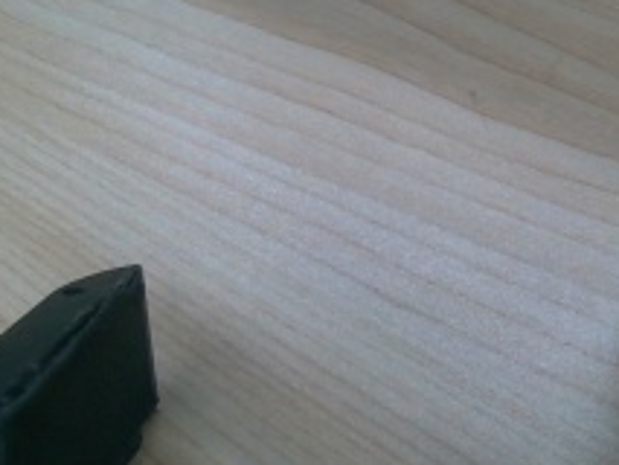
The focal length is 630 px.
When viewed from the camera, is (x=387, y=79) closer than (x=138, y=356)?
No

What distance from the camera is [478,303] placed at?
0.110 meters

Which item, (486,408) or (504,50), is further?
(504,50)

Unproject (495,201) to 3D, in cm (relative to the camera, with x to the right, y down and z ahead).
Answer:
(3.6, -0.6, 12.0)

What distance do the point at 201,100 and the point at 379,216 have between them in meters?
0.047

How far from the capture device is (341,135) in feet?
0.425

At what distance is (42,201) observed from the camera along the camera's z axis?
5.00 inches

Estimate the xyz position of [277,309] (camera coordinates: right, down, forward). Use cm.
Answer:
(-0.5, 1.4, 11.2)

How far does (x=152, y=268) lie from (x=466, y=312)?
5.7cm

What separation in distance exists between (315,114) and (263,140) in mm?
12

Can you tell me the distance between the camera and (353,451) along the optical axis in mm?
99

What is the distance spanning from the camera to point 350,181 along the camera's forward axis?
0.124m

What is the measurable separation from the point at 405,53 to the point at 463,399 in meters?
0.077

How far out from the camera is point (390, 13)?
0.145m

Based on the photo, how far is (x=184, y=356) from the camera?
110 millimetres

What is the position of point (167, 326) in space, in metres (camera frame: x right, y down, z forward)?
(-0.025, 0.017, 0.113)

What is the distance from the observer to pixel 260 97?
13.6 centimetres

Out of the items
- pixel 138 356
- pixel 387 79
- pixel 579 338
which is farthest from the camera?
pixel 387 79

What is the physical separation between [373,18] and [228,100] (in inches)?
1.54

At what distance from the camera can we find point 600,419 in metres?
0.099

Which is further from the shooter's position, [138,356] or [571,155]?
[571,155]

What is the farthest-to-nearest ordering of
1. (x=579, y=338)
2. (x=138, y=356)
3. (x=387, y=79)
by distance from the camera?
(x=387, y=79), (x=579, y=338), (x=138, y=356)
